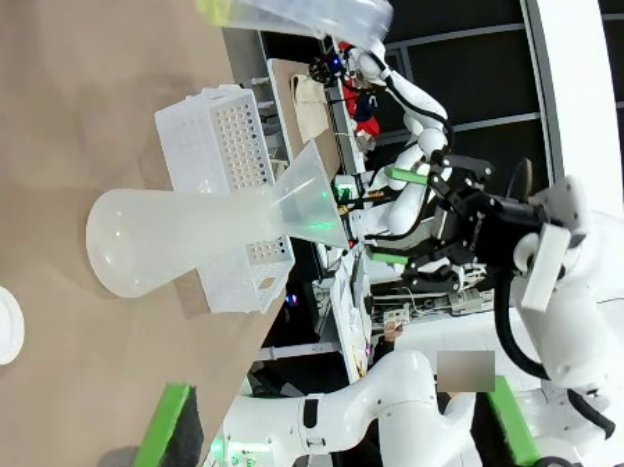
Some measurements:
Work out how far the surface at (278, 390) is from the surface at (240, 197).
~242.3 cm
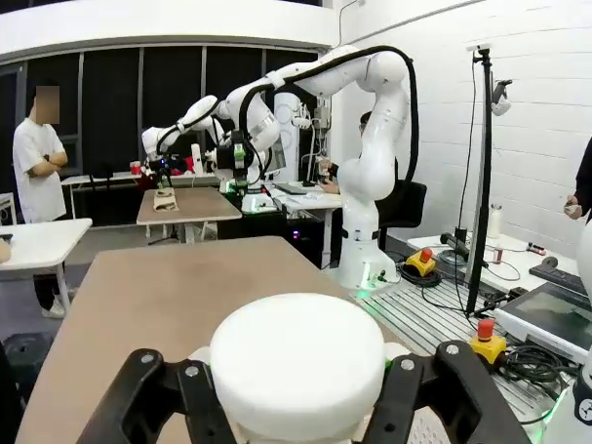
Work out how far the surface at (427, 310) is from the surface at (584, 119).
~205.6 cm
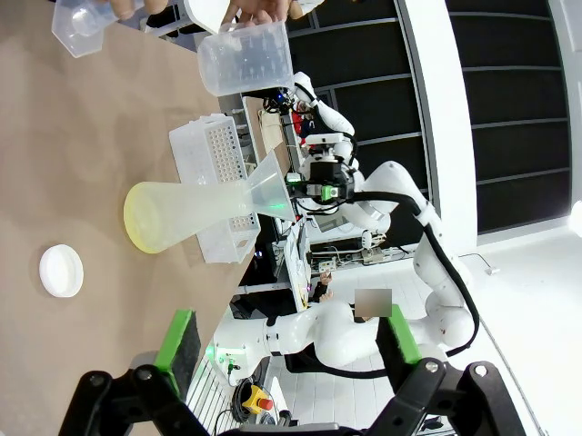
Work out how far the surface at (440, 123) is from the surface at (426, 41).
~112.8 cm
